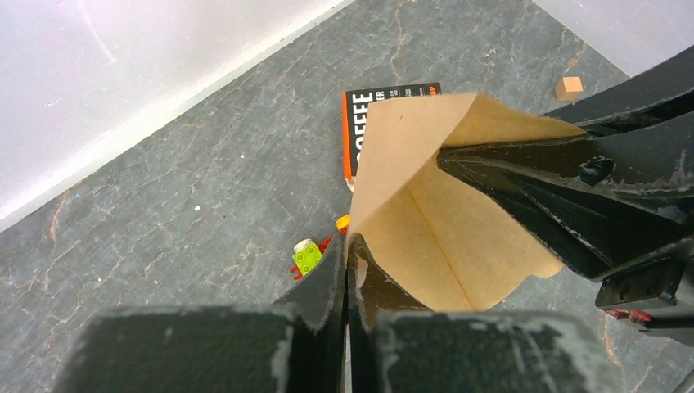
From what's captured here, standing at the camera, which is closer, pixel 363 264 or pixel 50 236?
pixel 363 264

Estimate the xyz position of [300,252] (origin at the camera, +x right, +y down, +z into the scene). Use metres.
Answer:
(-0.063, 0.066, 0.428)

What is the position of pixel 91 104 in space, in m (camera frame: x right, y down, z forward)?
(-0.355, -0.127, 0.476)

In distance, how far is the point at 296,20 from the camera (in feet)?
1.92

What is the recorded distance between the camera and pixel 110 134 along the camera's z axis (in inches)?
20.76

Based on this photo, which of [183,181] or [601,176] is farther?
[183,181]

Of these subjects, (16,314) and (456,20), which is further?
(456,20)

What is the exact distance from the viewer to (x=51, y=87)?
1.412ft

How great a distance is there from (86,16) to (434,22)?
485mm

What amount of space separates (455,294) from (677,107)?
11.4 centimetres

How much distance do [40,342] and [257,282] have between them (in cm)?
28.7

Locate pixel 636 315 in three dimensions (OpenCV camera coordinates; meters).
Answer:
(0.094, 0.039, 0.116)

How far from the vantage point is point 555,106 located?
530mm

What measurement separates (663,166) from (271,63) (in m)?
0.57

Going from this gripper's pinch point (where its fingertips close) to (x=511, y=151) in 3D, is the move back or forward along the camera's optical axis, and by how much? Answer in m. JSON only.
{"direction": "back", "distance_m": 0.027}

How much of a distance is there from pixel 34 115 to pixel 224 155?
231 mm

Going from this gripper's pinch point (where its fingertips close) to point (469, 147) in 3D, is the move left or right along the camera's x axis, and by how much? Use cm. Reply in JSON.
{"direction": "right", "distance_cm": 4.7}

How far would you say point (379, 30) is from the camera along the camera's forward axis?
58.5cm

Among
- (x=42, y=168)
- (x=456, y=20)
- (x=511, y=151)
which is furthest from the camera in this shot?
(x=456, y=20)

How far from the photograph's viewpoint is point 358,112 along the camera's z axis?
0.47m

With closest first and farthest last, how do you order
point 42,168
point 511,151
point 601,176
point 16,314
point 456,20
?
point 601,176, point 511,151, point 16,314, point 42,168, point 456,20

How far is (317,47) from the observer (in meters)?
0.58

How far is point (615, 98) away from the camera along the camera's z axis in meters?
0.10

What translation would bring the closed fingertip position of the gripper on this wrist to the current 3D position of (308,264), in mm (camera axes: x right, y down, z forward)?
(-51, 61, 274)

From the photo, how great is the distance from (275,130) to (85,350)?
523mm

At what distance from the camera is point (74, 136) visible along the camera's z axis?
0.50 metres

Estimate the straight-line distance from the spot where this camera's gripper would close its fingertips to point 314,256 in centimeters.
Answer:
28.5
